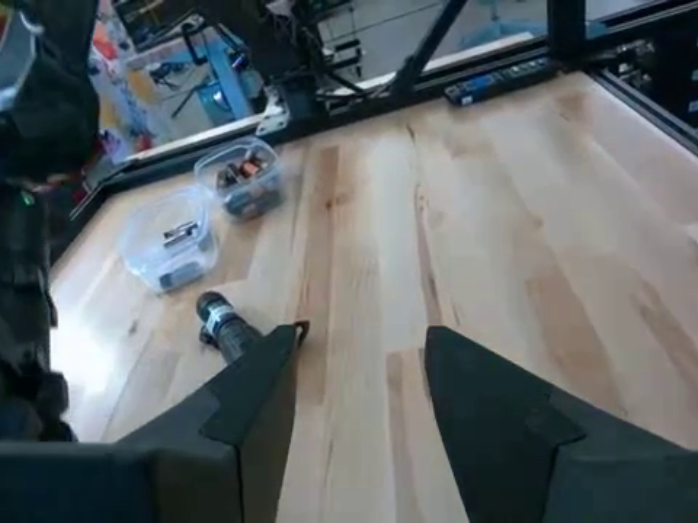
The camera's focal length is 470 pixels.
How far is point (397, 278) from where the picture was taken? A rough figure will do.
About 39 centimeters
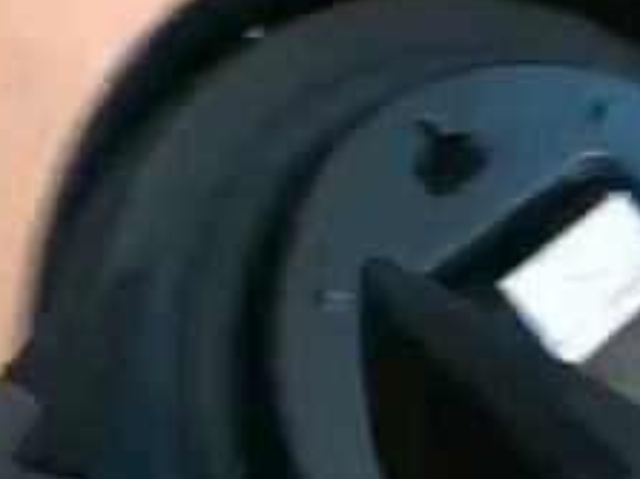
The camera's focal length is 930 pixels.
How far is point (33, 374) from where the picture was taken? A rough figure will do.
About 7 centimeters
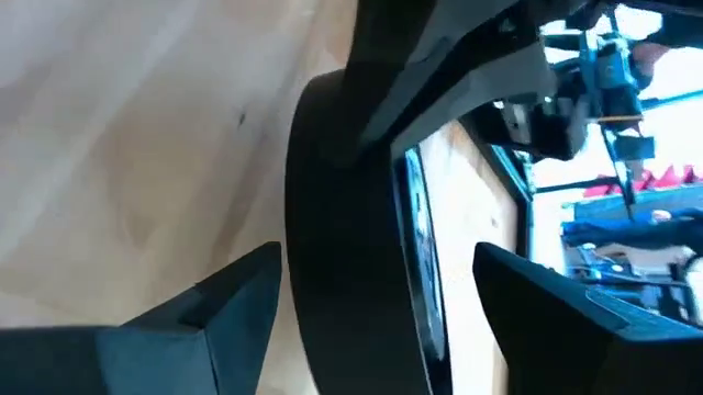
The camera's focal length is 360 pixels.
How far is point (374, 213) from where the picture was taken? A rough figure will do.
About 11 centimeters
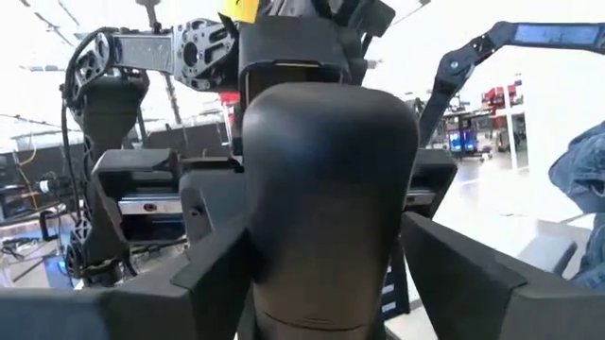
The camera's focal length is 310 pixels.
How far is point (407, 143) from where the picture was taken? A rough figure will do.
About 7 centimeters
